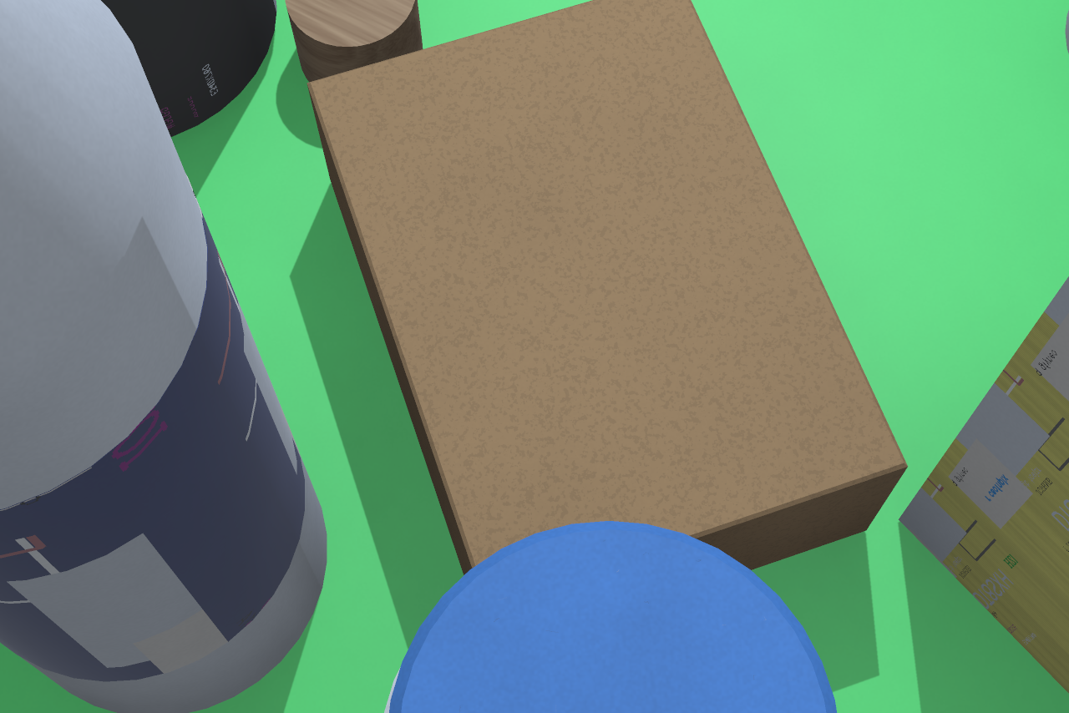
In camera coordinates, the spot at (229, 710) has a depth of 363 mm.
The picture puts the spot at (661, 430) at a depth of 339 mm.
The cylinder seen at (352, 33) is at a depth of 404 mm.
